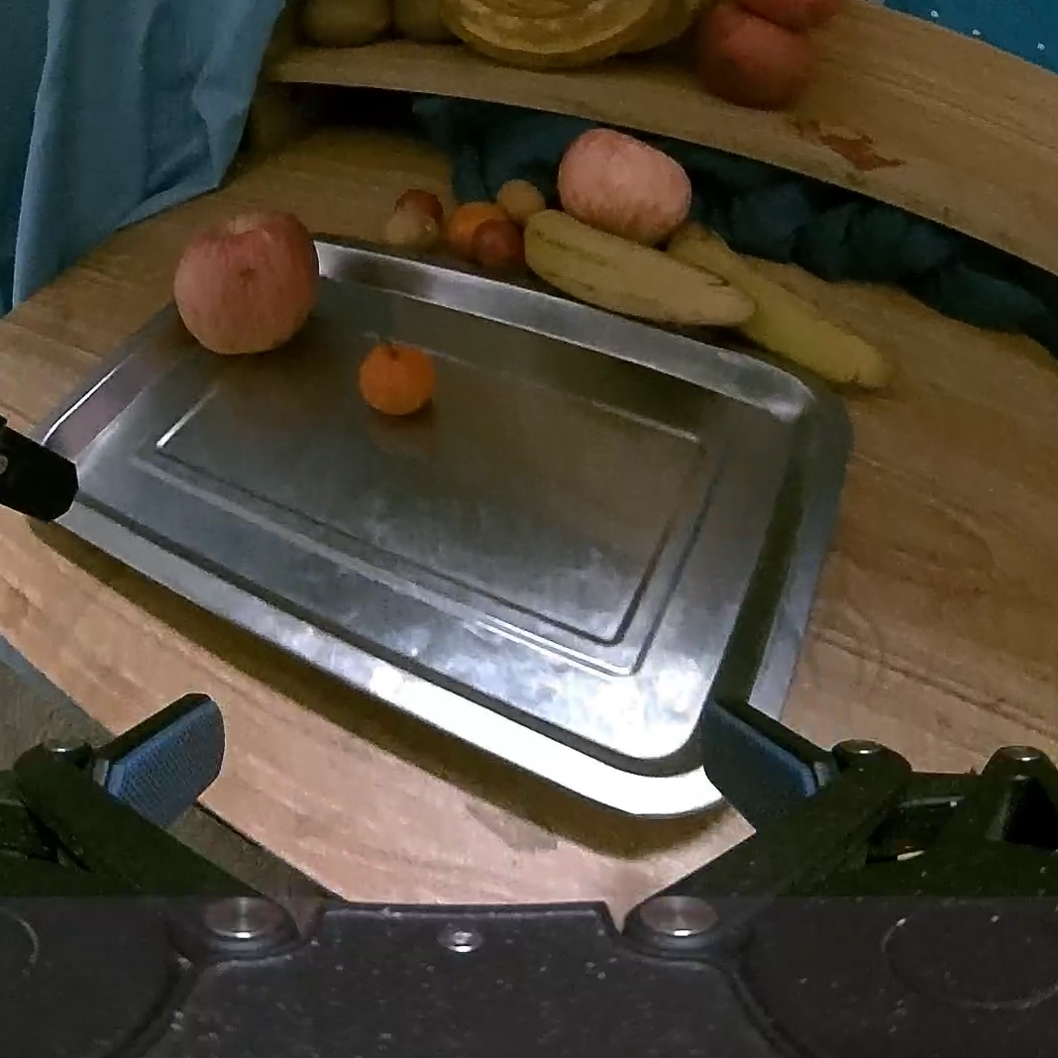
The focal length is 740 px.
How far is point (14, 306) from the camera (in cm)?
37.3
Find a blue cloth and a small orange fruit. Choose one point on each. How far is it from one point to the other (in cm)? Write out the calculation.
Blue cloth: at (33, 37), depth ≈ 29.5 cm
Small orange fruit: at (395, 371), depth ≈ 27.9 cm
Gap across the image ≈ 30.8 cm
Depth gap = 29.5 - 27.9 = 1.6 cm
Total distance = √(gap across the image² + depth gap²) = √(30.8² + 1.6²) = 30.8 cm
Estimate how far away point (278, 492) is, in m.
0.272
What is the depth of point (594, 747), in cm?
20.5
